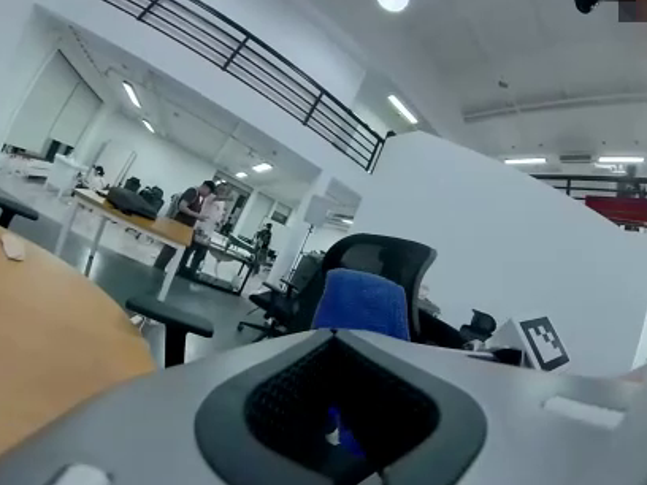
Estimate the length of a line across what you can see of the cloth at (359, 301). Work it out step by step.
Real size: about 8.3 cm
Opposite edges: (320, 297), (407, 308)
Size in pixels = sqrt((407 - 320)^2 + (308 - 297)^2) = 88 px
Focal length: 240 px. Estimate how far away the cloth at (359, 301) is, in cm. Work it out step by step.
Distance = focal length * real size / size in pixels = 240 * 8.3 / 88 = 22.6 cm
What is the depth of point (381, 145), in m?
4.74
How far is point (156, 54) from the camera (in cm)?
246.7
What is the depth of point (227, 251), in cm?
330.8
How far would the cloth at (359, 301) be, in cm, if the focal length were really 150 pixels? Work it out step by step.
Distance = focal length * real size / size in pixels = 150 * 8.3 / 88 = 14.1 cm
